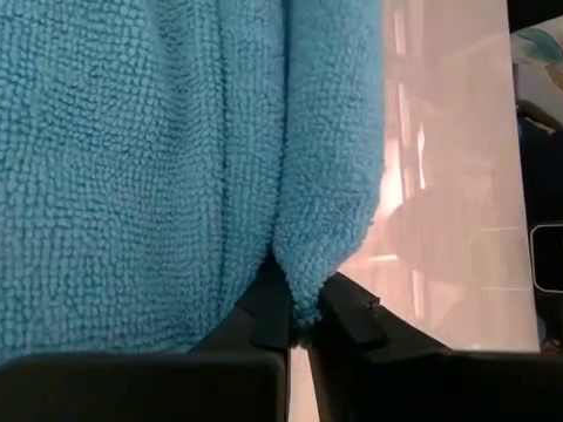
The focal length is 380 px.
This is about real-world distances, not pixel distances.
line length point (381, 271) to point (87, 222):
0.105 m
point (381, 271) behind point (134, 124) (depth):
0.052 m
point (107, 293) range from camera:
0.087 m
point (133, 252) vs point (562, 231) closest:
point (133, 252)
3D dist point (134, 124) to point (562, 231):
0.280 m
